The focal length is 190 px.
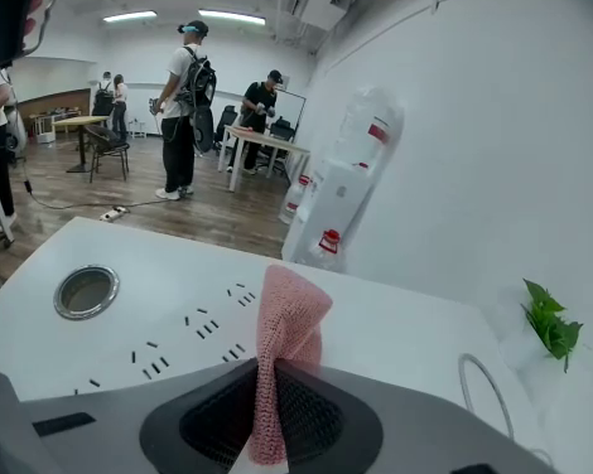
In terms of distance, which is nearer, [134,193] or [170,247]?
[170,247]

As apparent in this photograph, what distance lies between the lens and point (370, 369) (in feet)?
0.544

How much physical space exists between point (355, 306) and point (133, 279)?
0.863 ft

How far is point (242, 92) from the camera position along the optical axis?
380.8 centimetres

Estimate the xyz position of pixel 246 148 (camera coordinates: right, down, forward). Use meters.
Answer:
(-0.796, -1.501, 3.030)

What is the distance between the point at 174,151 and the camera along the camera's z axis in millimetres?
1664

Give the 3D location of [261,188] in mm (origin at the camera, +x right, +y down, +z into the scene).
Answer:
(-530, -766, 2942)

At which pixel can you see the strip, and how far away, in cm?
(187,322), 11.1 cm

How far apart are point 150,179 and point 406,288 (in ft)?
9.309

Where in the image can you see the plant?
[550,318]

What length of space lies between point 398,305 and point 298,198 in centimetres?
187.6

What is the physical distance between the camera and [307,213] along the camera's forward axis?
122.5 cm

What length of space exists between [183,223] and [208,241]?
1.111 ft

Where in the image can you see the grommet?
(85,291)

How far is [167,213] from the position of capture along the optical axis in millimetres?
1571

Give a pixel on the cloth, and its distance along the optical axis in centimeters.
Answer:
[284,318], 10.9 centimeters

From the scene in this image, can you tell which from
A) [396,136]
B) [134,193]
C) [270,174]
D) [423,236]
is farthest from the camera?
[270,174]

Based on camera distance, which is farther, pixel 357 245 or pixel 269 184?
pixel 269 184

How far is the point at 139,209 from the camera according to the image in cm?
147.4

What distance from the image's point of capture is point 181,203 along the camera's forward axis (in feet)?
5.911

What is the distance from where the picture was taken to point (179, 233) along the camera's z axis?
140.6 centimetres
